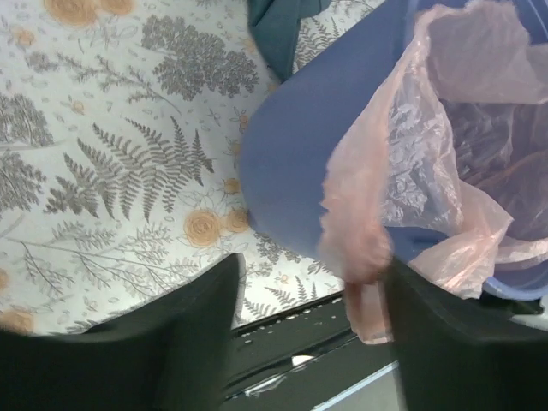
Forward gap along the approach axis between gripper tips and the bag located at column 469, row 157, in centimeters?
17.8

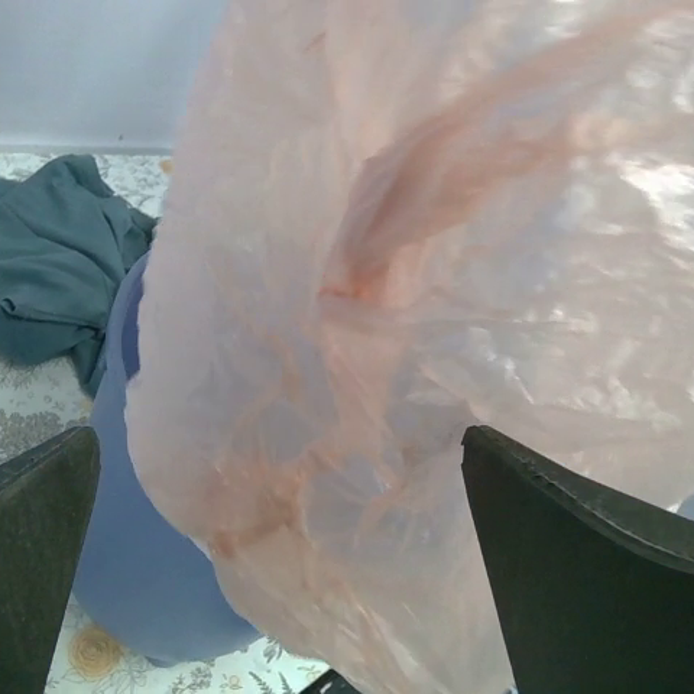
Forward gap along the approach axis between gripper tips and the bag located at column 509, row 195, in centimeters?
4.3

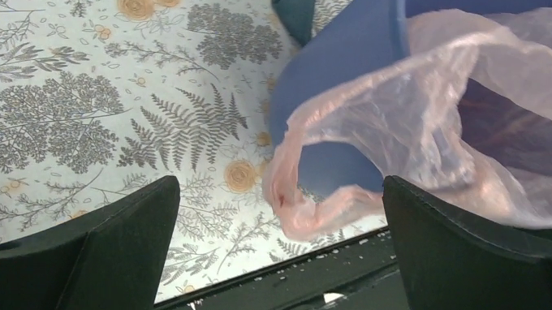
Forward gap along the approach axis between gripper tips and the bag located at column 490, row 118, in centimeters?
14.1

